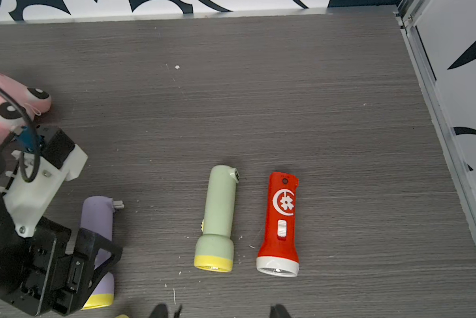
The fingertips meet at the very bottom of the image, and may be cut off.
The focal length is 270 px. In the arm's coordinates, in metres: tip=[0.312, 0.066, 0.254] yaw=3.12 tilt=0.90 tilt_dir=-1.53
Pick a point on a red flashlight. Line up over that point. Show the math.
Red flashlight: at (278, 223)
Spot straight below the gripper: (239, 303)
Offset right in the picture ≈ 0.046 m
Offset up in the picture ≈ 0.078 m
Picture right, in the arm's axes = (cos(yaw), sin(yaw)) = (cos(3.12), sin(3.12)) = (-1.000, 0.022)
Picture up, in the arm's axes = (-sin(yaw), cos(yaw)) = (-0.022, -1.000)
Move = offset right × picture right + offset up × picture up = 0.046 × (-1.000, 0.022) + 0.078 × (-0.022, -1.000) = (-0.048, -0.077) m
Goal = tip + move = (0.312, 0.066) + (-0.048, -0.077) = (0.264, -0.011) m
Length of the move = √((-0.048)² + (-0.077)²) = 0.091 m
Lined up before the move (within 0.02 m)? 0.091 ≥ 0.02, so no
